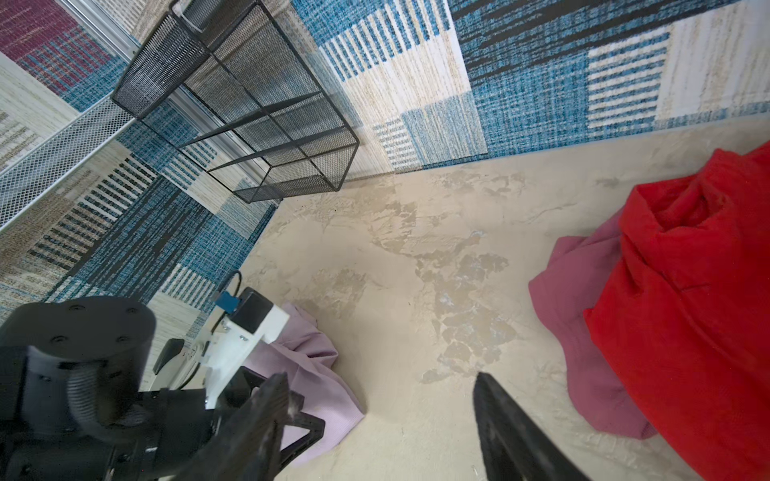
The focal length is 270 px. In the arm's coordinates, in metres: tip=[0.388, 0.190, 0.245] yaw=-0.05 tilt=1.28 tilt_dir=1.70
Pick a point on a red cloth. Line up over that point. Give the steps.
Red cloth: pixel (677, 319)
Spot straight below the gripper: (508, 464)
Error right in the image ≈ 0.138 m
Error up in the image ≈ 0.054 m
Image right, in the arm's axes = (cos(yaw), sin(yaw)) = (cos(-0.05), sin(-0.05)) = (0.999, -0.050)
Image up, in the arm's axes = (-sin(yaw), cos(yaw)) = (0.050, 0.999)
Move = error right × image right + error up × image up = 0.138 × (0.999, -0.050) + 0.054 × (0.050, 0.999) = (0.141, 0.047) m
Goal = tip + move = (0.388, 0.190) + (0.141, 0.047) = (0.529, 0.237) m
Distance to move = √(0.141² + 0.047²) = 0.149 m
Lined up already (within 0.02 m)? 0.149 ≥ 0.02, so no
